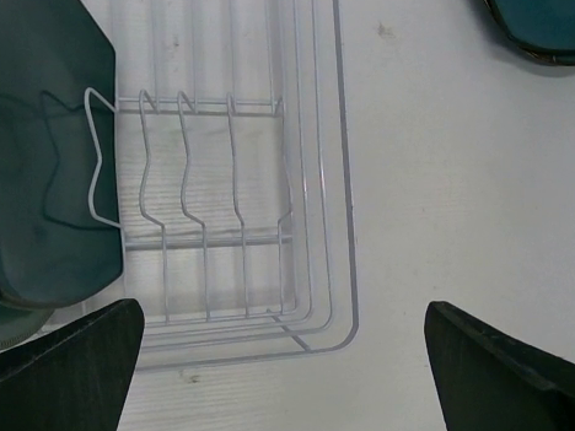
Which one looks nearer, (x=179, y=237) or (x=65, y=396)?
(x=65, y=396)

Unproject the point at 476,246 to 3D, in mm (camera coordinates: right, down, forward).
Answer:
(183, 30, 460)

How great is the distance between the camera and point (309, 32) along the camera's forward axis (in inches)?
17.34

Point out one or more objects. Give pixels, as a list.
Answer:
- white wire dish rack (318, 198)

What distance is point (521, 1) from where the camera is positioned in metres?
0.465

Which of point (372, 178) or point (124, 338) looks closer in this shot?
point (124, 338)

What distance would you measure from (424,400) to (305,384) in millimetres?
118

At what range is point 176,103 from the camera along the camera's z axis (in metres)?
0.403

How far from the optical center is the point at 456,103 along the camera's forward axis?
0.471m

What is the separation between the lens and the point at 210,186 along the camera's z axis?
1.319ft

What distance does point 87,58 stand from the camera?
32.2cm

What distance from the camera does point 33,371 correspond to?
0.090 m

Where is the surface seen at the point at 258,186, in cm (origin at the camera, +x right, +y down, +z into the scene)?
(-2.4, -2.4, 41.2)

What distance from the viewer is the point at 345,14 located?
452 millimetres

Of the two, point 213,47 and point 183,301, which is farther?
point 213,47

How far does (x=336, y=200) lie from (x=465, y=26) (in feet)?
0.739

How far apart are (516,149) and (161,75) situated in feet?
1.137

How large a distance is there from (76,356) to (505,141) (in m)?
0.472
